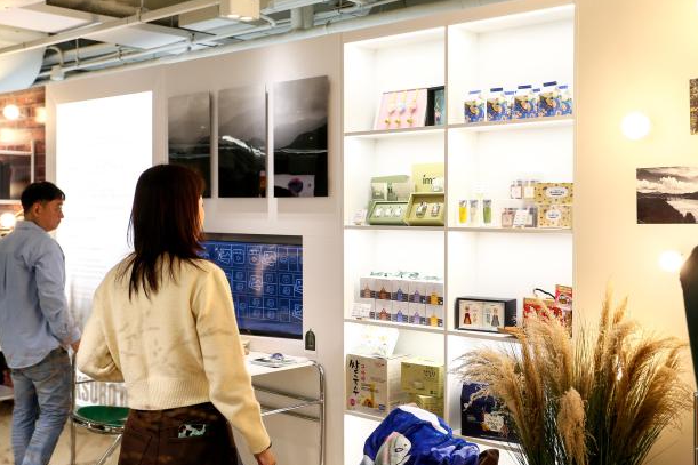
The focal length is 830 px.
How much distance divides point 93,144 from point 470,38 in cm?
308

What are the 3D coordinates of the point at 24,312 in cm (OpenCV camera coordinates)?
(-164, 40, 420)

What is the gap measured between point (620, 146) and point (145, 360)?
6.55 feet

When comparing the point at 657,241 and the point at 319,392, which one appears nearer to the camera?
the point at 657,241

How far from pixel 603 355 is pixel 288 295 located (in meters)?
2.10

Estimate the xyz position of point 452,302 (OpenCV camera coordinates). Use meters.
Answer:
(0.48, 0.32, 3.89)

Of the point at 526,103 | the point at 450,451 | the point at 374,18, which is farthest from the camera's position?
the point at 374,18

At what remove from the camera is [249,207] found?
4.80m

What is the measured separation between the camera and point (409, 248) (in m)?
4.34

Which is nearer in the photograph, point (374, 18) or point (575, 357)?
point (575, 357)

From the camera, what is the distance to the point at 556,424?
115 inches

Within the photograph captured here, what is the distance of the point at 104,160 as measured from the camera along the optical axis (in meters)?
5.83

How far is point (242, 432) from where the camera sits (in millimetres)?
2395

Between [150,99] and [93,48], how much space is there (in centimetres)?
215

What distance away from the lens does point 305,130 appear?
4424 mm

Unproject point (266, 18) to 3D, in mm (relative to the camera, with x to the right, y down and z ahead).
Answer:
(-569, -1477, 5757)

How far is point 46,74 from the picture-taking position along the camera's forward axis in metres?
7.84

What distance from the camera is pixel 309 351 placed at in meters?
4.51

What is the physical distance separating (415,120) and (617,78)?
3.47ft

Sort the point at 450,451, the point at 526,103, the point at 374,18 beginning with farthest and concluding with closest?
1. the point at 374,18
2. the point at 526,103
3. the point at 450,451

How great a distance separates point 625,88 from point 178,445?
7.06ft

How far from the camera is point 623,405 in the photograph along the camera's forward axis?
2916mm

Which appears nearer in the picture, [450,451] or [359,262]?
[450,451]
